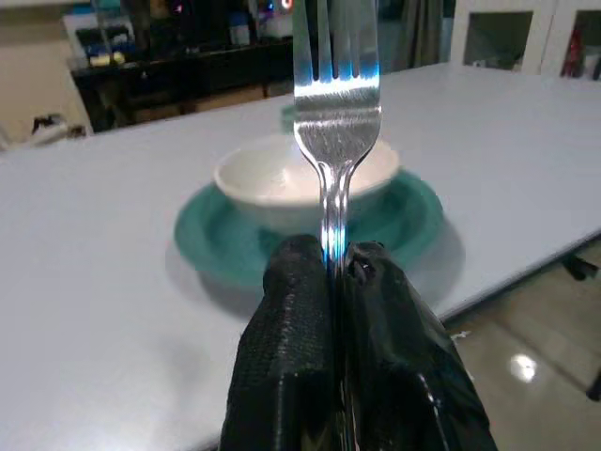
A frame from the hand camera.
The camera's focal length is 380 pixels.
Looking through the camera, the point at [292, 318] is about 6.4 cm away.
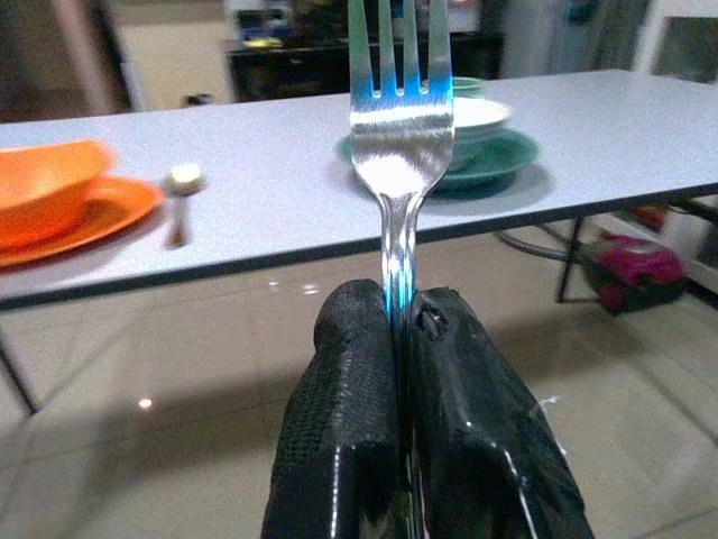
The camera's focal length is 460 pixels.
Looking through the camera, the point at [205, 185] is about 52.0 cm away.
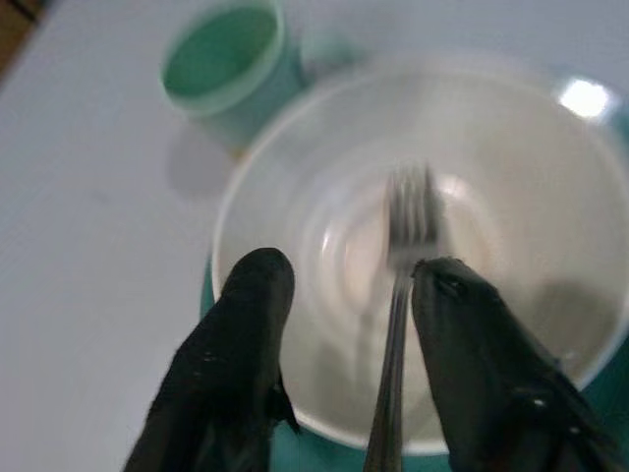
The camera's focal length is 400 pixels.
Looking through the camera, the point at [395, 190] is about 21.6 cm away.
